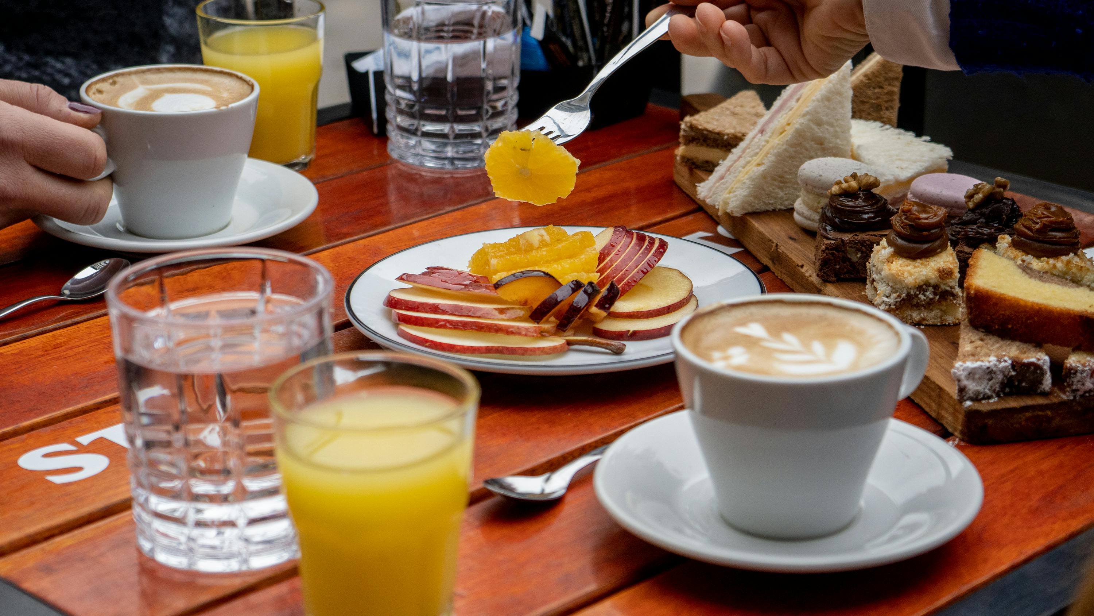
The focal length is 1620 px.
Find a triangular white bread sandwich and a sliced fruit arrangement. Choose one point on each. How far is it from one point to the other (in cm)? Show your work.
Triangular white bread sandwich: at (783, 147), depth ≈ 94.3 cm
Sliced fruit arrangement: at (546, 295), depth ≈ 74.9 cm
Difference in the image plane ≈ 16.4 cm
Depth difference = 94.3 − 74.9 = 19.4 cm
Total distance = √(difference in the image plane² + depth difference²) = √(16.4² + 19.4²) = 25.4 cm
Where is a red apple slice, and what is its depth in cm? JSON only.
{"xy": [481, 342], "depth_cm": 73.3}
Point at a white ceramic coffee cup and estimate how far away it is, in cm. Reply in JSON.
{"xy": [794, 431], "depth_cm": 58.0}
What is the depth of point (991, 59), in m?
0.841
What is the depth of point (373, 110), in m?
1.113
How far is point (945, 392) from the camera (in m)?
0.702
